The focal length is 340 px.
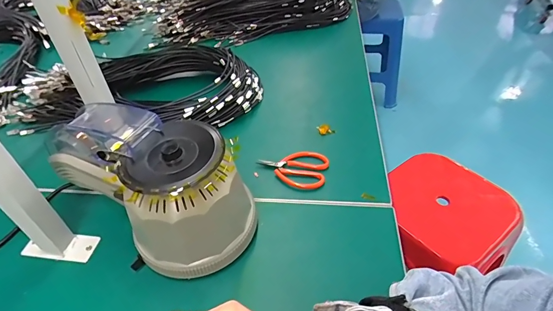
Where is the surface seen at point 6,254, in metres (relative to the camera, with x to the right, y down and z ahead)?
(-0.369, 0.136, 0.466)

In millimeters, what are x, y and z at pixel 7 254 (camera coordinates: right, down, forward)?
(-369, 136, 467)

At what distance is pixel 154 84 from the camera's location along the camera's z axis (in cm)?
82.0

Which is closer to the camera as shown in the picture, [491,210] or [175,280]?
[175,280]

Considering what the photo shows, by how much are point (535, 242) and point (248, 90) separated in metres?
2.302

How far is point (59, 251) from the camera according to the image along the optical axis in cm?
45.0

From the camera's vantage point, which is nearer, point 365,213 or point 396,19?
point 365,213

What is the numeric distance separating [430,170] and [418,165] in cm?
3.1

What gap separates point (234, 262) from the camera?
444 mm

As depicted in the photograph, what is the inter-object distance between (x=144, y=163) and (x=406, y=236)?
62.0 cm

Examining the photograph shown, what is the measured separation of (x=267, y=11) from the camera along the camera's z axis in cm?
94.5

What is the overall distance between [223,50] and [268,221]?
414mm

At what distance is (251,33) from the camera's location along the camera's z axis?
962 millimetres

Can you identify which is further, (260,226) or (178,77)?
(178,77)

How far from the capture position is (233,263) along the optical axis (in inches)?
17.43

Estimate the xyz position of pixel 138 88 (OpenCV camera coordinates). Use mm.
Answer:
(-331, -161, 817)

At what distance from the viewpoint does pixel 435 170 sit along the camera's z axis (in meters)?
0.859

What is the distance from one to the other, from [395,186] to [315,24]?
507 millimetres

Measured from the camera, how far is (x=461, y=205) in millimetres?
839

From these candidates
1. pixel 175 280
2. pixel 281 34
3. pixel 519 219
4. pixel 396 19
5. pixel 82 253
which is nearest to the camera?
pixel 175 280

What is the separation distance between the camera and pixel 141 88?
819 millimetres

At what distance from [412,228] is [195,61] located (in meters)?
0.669

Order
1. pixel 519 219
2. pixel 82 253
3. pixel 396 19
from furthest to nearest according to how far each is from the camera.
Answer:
pixel 396 19 > pixel 519 219 > pixel 82 253
